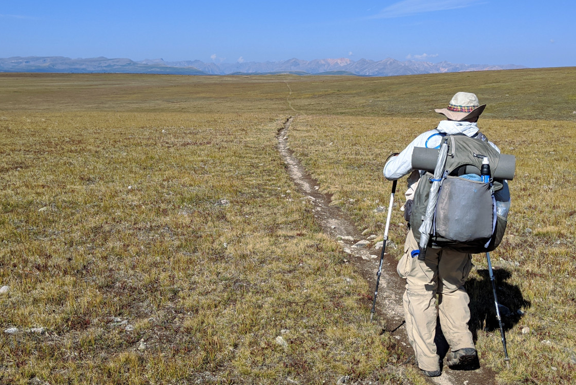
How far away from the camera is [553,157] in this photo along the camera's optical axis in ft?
74.6

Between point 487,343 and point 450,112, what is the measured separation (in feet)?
12.2

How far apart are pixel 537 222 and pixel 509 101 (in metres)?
68.8

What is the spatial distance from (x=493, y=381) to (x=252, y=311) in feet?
13.1

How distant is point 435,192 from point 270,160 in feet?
62.2

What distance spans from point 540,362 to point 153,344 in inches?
230

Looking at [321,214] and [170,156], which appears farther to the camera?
[170,156]

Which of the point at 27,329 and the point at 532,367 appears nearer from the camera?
the point at 532,367

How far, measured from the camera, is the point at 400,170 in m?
6.10

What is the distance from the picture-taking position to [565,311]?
25.1 ft

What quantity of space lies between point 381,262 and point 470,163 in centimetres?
240

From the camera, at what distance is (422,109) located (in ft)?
212

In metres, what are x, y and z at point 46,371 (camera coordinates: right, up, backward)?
(-3.33, -2.46, -6.41)

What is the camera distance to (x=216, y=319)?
7.83 m

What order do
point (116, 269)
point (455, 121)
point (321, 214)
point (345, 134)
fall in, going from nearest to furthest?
point (455, 121) < point (116, 269) < point (321, 214) < point (345, 134)

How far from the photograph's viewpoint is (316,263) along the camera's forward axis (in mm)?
10032

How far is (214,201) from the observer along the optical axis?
1577 centimetres

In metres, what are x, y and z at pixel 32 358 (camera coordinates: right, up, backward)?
(-3.69, -2.39, -6.70)

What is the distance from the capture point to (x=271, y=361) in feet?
21.9

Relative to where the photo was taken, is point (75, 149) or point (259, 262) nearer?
point (259, 262)

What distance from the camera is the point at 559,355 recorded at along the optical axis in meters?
6.46

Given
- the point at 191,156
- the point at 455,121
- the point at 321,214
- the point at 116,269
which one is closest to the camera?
the point at 455,121

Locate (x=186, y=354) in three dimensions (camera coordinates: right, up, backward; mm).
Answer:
(-1498, -2405, -6780)
